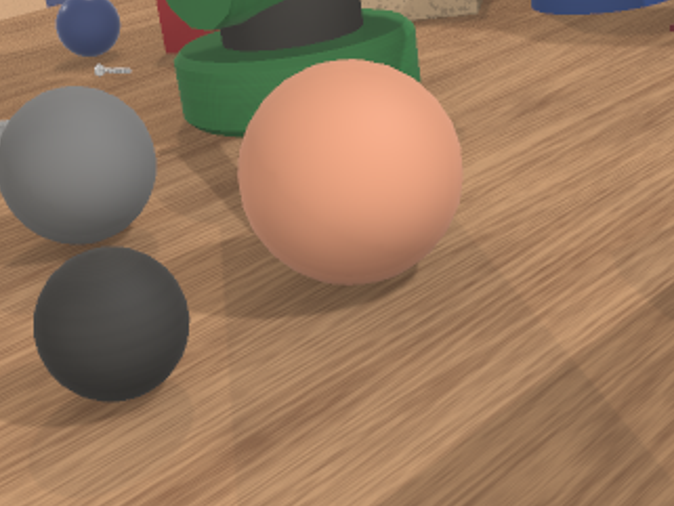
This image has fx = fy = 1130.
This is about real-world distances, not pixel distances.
distance from point [97, 288] to point [387, 139] is roughly 3.5 inches
distance from point [232, 439] to the ball located at [349, 173] is roughly 3.1 inches
distance from point [190, 204] to point [47, 190] is roughly 2.8 inches
